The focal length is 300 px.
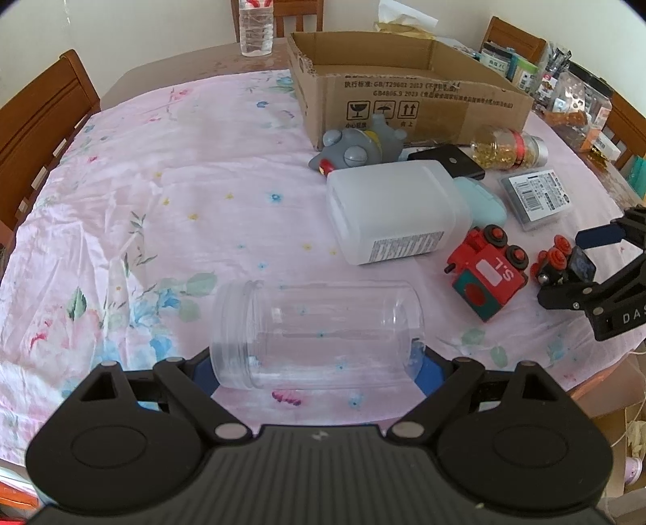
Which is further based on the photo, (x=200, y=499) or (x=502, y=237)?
(x=502, y=237)

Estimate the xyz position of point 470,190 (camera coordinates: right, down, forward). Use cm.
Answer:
(11.9, -6.5, 21.1)

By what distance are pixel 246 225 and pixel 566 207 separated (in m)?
0.298

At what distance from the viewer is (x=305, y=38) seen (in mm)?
346

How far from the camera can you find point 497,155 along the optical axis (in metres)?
0.241

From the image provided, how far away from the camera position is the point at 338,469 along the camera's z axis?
48 mm

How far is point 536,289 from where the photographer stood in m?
0.187

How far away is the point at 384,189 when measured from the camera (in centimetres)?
17.9

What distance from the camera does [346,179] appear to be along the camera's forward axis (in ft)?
0.603

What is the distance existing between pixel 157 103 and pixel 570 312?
53.6cm

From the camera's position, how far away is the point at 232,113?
1.006ft

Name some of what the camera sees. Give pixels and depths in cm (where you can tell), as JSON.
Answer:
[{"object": "clear plastic jar", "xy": [318, 335]}, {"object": "pink floral cloth", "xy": [161, 210], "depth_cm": 21.4}]

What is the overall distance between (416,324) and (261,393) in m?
0.087

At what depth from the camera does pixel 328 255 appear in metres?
0.198

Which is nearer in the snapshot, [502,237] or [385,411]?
[385,411]

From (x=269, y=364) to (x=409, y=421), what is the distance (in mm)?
66

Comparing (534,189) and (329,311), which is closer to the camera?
(329,311)

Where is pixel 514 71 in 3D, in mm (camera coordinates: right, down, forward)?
(450, -464, 470)
